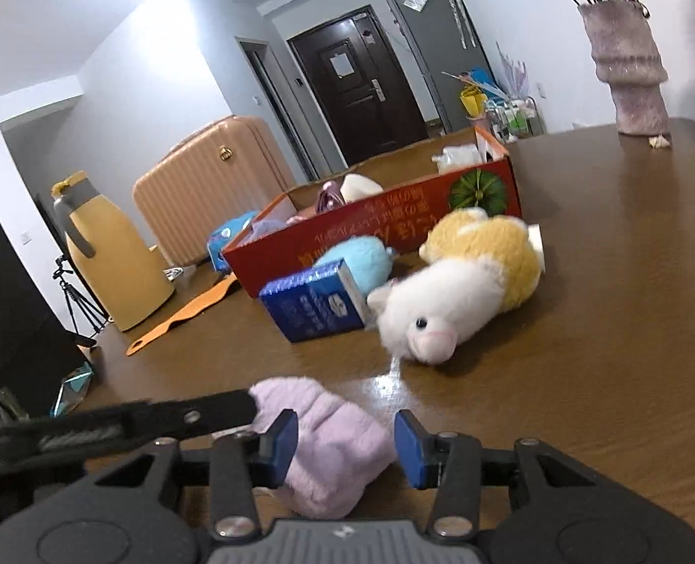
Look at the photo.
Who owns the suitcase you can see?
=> I can't tell from the photo who owns the suitcase.
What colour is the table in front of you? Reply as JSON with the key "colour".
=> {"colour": "brown"}
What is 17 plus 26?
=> 17 plus 26 is 43.
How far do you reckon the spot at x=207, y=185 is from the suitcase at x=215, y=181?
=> 2.1cm
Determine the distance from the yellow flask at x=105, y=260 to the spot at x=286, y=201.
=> 33.5cm
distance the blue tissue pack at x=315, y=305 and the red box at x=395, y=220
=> 12.6cm
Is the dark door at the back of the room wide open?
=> No, the dark door at the back is closed.
